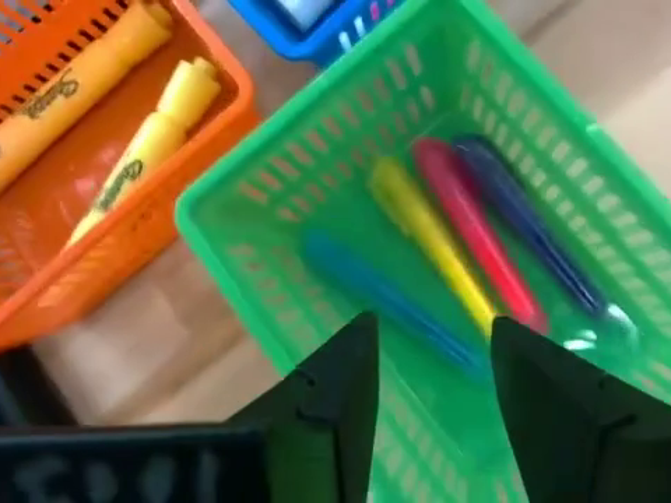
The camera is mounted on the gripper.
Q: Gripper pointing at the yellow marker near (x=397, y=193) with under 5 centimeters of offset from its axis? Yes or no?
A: yes
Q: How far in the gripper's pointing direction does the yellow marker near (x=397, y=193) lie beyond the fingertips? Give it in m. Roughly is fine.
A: approx. 0.08 meters
